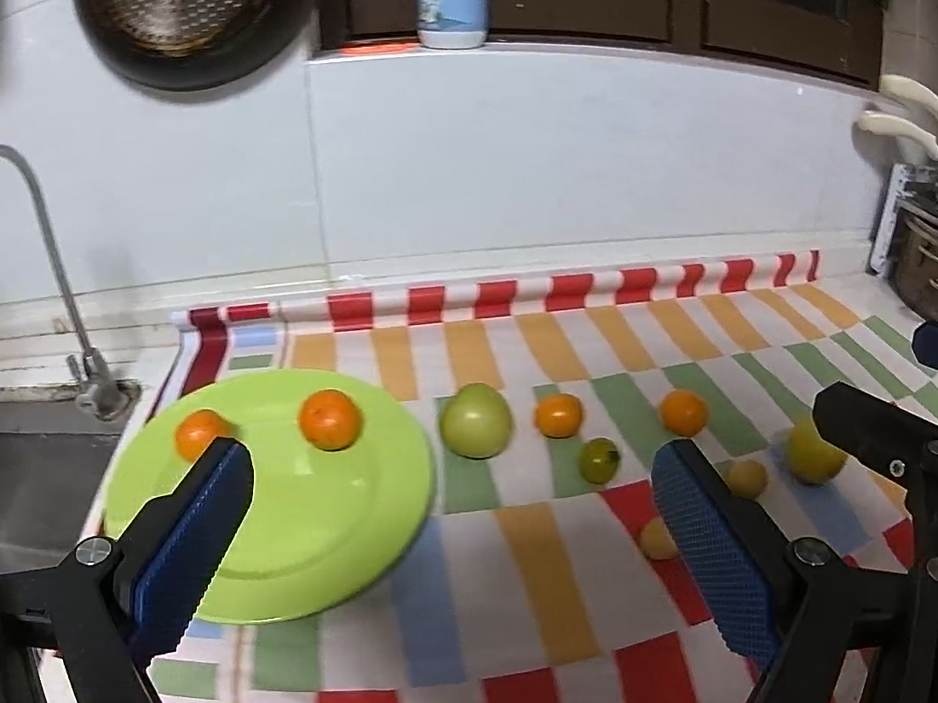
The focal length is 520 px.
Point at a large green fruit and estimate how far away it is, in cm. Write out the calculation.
Position in the image: (474, 420)
Endpoints: (451, 449), (503, 397)
Size in the image = sqrt((503 - 451)**2 + (449 - 397)**2) = 74 px
Physical size ~ 4.7 cm
Depth = focal length * physical size / size in the image = 520 * 4.7 / 74 = 33.0 cm
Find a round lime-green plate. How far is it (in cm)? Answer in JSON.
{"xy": [328, 521], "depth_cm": 29.0}
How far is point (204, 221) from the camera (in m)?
0.438
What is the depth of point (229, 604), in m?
0.222
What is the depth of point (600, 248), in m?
0.512
